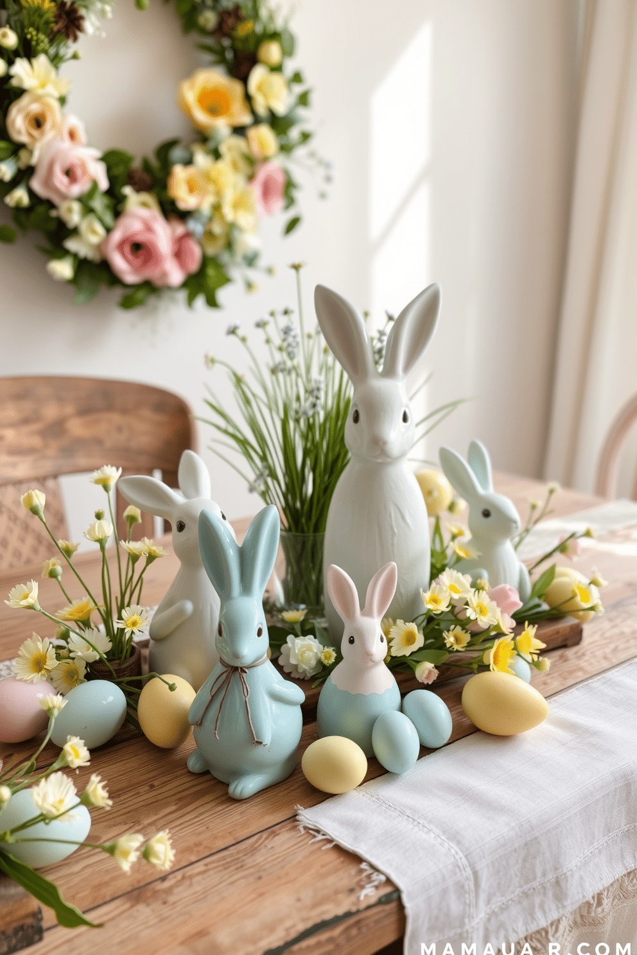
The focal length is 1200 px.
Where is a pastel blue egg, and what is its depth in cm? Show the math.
Location: (91, 714)
Opposite edges: (54, 741), (121, 692)
Size in the image = sqrt((121 - 54)**2 + (741 - 692)**2) = 83 px
Real size ~ 6.1 cm
Distance = focal length * real size / size in the image = 1200 * 6.1 / 83 = 88.2 cm
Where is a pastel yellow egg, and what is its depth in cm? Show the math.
Location: (503, 704)
Opposite edges: (462, 694), (547, 715)
Size in the image = sqrt((547 - 462)**2 + (715 - 694)**2) = 88 px
Real size ~ 6.5 cm
Distance = focal length * real size / size in the image = 1200 * 6.5 / 88 = 88.6 cm
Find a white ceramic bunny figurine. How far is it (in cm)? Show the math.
Location: (377, 454)
Opposite edges: (340, 296), (394, 617)
Size in the image = sqrt((394 - 340)**2 + (617 - 296)**2) = 326 px
Real size ~ 25.4 cm
Distance = focal length * real size / size in the image = 1200 * 25.4 / 326 = 93.5 cm
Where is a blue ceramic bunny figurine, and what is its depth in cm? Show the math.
Location: (243, 671)
Opposite edges: (245, 796), (254, 518)
Size in the image = sqrt((254 - 245)**2 + (796 - 518)**2) = 278 px
Real size ~ 19.2 cm
Distance = focal length * real size / size in the image = 1200 * 19.2 / 278 = 82.9 cm
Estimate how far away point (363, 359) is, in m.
0.928
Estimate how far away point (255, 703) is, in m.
0.822
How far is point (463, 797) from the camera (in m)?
0.828
